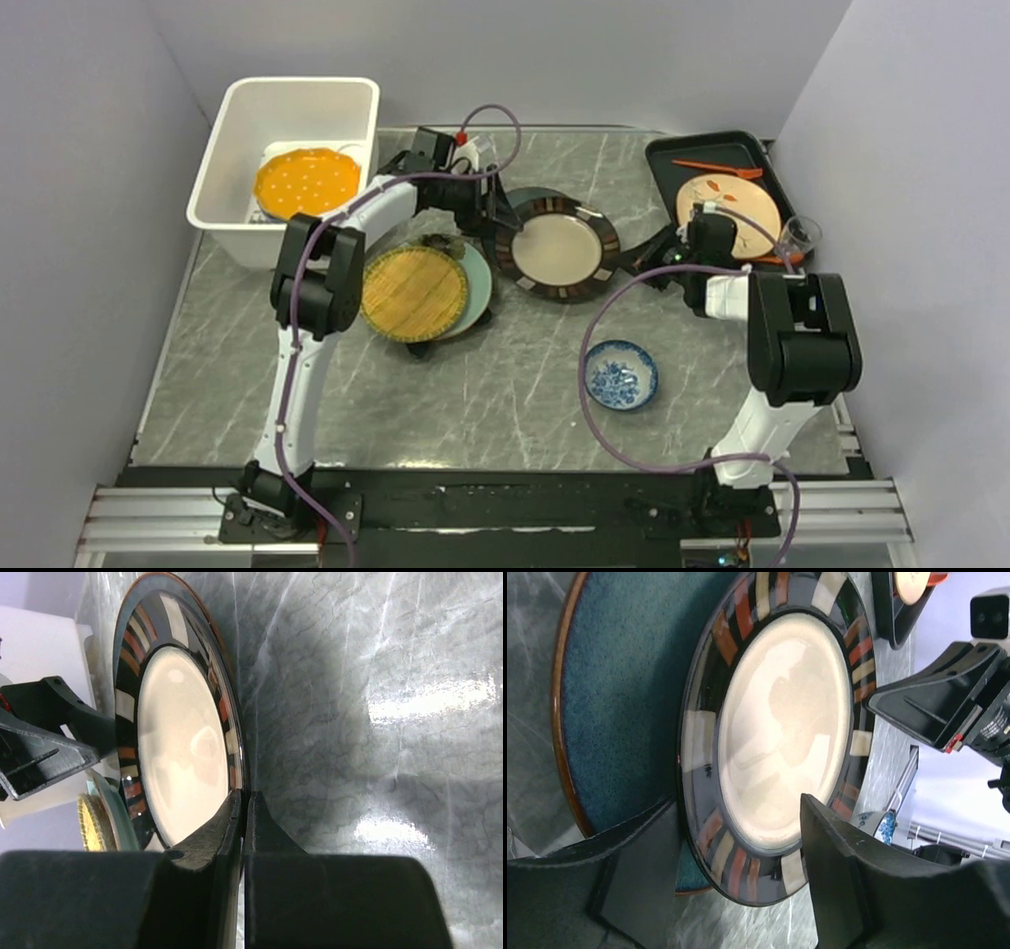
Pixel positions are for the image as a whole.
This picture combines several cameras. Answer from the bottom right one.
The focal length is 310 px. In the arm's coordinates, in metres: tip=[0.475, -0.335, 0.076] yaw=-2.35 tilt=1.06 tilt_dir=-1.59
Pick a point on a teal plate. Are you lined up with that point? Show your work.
Teal plate: pixel (617, 706)
Going straight down, the gripper lands at: (717, 790)
Error right in the picture ≈ -0.040 m
Error up in the picture ≈ 0.045 m
Picture right, in the arm's axes = (cos(yaw), sin(yaw)) = (cos(-2.35), sin(-2.35)) = (-0.703, -0.711)
Picture up, in the arm's axes = (-sin(yaw), cos(yaw)) = (0.711, -0.703)
Move = error right · picture right + error up · picture up = -0.040 · (-0.703, -0.711) + 0.045 · (0.711, -0.703) = (0.060, -0.003) m
Goal = tip + move = (0.475, -0.335) + (0.060, -0.003) = (0.535, -0.338) m
Length of the move = √(0.060² + (-0.003)²) = 0.060 m
Lined up (within 0.02 m)? 0.060 ≥ 0.02, so no
